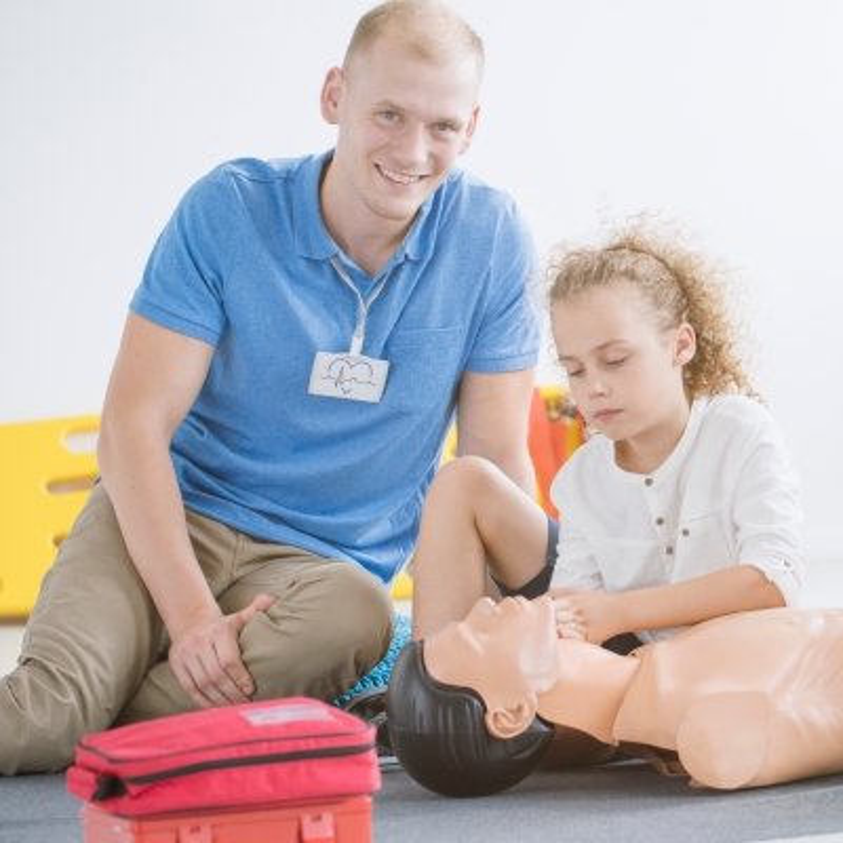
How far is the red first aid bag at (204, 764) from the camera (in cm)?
273.2
